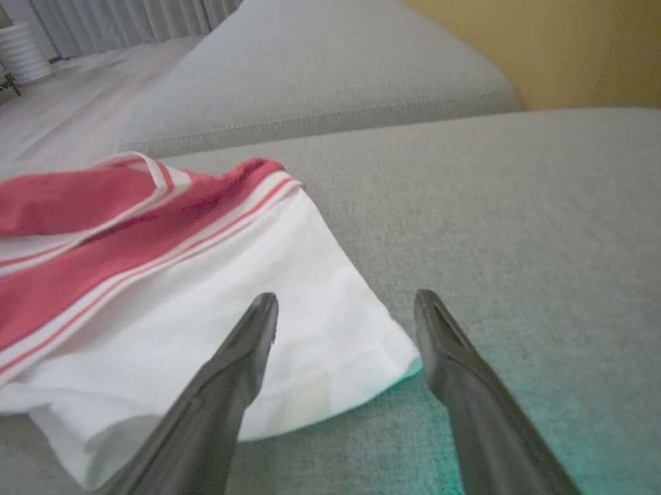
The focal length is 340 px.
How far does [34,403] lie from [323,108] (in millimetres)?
410

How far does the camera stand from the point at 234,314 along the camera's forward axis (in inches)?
5.04

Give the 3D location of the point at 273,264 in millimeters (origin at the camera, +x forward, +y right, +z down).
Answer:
(141, -24, 7)

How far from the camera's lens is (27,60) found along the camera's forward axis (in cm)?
241.3

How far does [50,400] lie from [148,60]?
116.42 inches

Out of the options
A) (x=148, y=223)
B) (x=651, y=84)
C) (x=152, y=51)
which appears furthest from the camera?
(x=152, y=51)

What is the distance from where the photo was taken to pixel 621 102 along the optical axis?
1.221ft

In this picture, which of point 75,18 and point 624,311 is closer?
point 624,311

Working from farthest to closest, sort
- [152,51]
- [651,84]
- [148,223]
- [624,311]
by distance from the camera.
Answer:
[152,51] > [651,84] > [148,223] > [624,311]

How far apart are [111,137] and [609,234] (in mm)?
1696

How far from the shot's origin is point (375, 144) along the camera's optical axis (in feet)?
0.807

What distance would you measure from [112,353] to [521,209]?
0.615 feet

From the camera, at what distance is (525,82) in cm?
46.7

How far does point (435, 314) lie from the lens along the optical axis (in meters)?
0.092

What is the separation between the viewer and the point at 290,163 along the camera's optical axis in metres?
0.235

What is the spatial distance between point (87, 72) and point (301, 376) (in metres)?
3.199

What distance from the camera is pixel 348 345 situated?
113mm

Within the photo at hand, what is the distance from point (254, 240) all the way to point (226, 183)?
0.041m

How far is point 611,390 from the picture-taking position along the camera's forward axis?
0.315 ft

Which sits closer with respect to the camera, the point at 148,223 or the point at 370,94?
the point at 148,223

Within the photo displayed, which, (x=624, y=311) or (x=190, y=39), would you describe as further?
(x=190, y=39)

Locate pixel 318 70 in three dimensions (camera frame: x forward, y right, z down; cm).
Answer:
(47.4, -1.6, -23.6)

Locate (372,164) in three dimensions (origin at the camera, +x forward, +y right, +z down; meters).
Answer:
(0.220, 0.027, -0.052)
